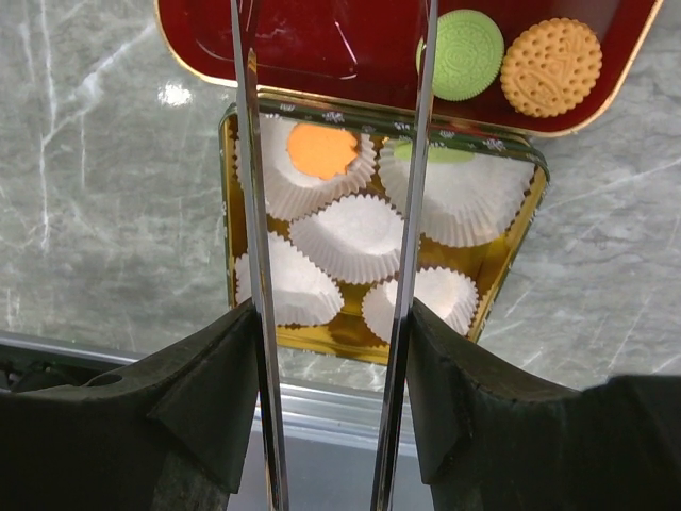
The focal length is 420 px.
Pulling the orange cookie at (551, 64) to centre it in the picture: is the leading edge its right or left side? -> Left
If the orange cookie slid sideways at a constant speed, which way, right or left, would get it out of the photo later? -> Left
